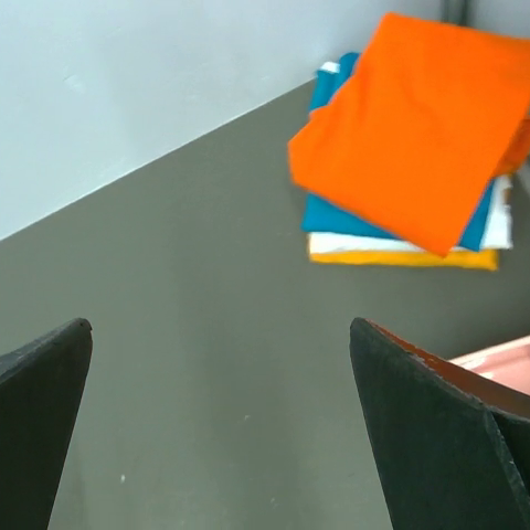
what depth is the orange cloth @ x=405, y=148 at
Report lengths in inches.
14.0 inches
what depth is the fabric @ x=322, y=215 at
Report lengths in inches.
16.5 inches
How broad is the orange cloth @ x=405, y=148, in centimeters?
17.2 centimeters
